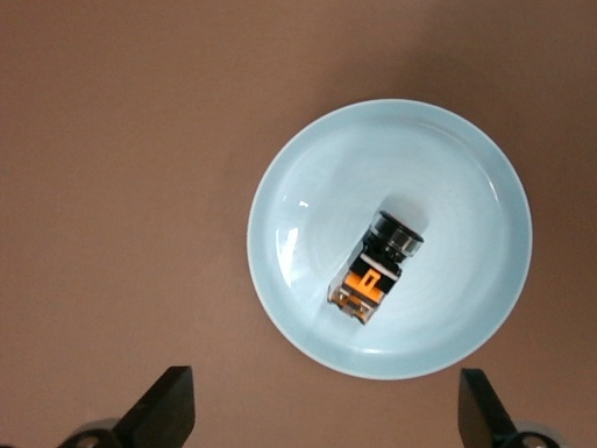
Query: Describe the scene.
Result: A round, light blue plate sits on a brown surface, holding a small black, orange and clear part that looks like a push-button switch. Two dark gripper fingers show at the bottom edge of the photo.
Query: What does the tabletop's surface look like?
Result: It is a plain, mostly uniform brown with no obvious pattern.
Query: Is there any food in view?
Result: No, there isn't.
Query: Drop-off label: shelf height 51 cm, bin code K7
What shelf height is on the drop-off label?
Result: 51 cm
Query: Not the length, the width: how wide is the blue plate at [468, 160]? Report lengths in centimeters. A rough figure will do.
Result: 19
